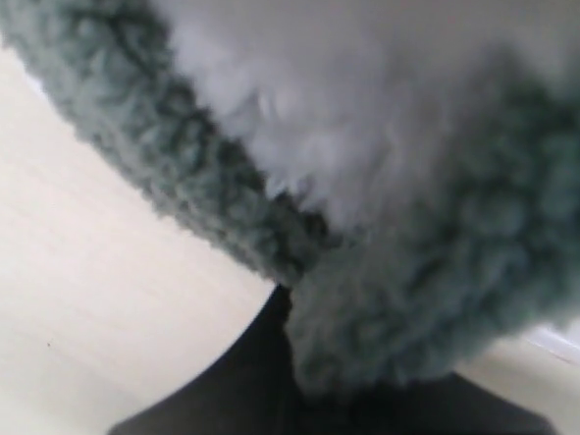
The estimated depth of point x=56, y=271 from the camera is 17.0 cm.
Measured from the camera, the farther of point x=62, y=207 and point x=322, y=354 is point x=62, y=207.
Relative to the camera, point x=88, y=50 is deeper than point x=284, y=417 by 3.4 cm.
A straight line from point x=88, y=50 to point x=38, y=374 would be 12.5 cm long.
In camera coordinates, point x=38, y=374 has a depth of 17.1 cm.
